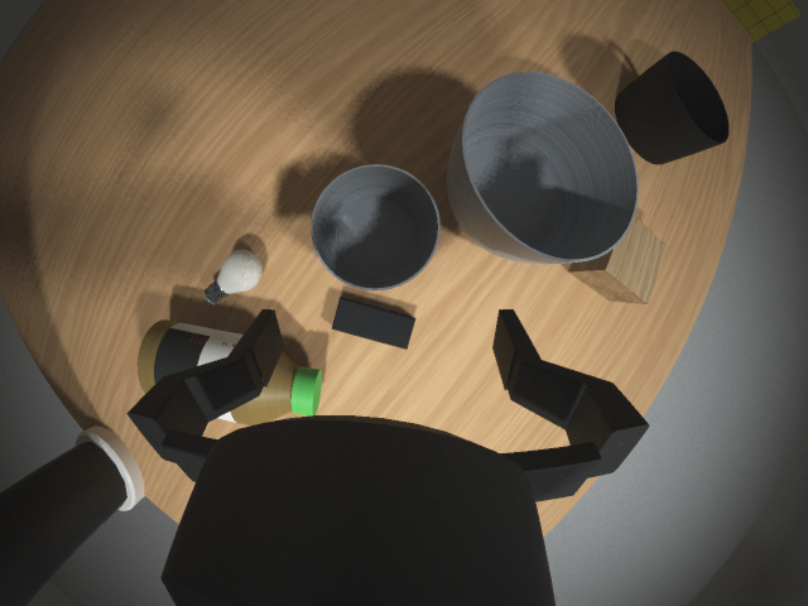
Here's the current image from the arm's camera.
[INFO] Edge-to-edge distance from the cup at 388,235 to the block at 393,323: 14 mm
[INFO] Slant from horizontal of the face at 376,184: 80°
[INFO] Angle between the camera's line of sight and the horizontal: 85°
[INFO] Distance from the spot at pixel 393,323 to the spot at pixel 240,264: 105 mm
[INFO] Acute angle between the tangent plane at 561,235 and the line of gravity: 14°
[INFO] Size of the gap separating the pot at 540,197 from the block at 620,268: 18 mm
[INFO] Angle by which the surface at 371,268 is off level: 0°
